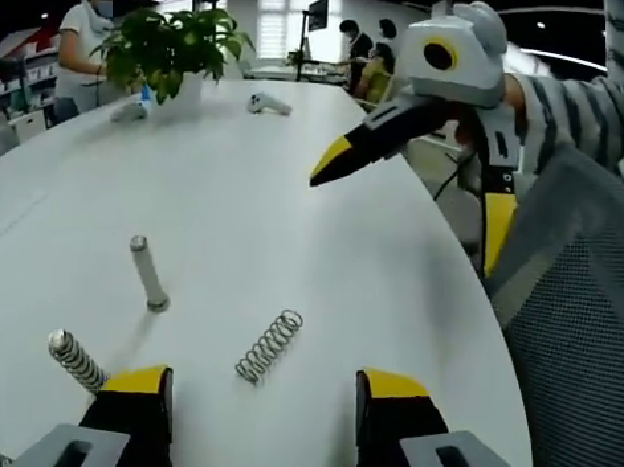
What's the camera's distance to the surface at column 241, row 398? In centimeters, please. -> Approximately 13.2 centimeters.
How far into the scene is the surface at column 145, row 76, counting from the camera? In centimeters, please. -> It's 48.4 centimeters away.
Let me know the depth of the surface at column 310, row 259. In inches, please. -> Roughly 9.3 inches from the viewpoint.
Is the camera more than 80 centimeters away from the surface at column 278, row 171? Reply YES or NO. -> NO
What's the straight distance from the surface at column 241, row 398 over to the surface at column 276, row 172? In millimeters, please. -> The distance is about 301 millimeters.
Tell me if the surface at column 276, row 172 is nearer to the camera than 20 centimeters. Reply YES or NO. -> NO
